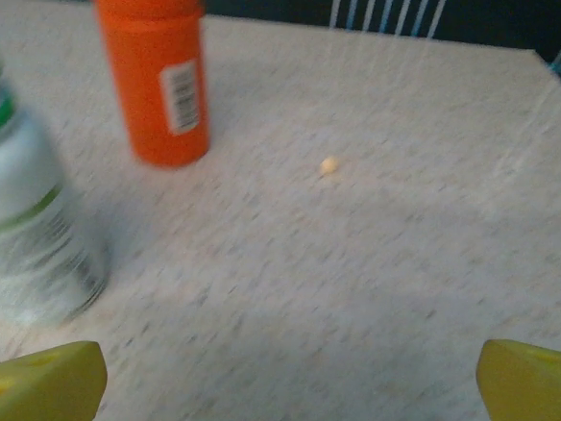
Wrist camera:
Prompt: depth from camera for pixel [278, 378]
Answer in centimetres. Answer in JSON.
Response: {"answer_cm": 15.5}

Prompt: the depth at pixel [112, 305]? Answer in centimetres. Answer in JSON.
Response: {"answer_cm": 17.2}

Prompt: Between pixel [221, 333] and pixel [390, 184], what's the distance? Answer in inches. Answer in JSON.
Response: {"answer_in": 5.8}

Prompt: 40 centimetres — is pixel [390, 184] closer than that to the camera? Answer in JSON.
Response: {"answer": true}

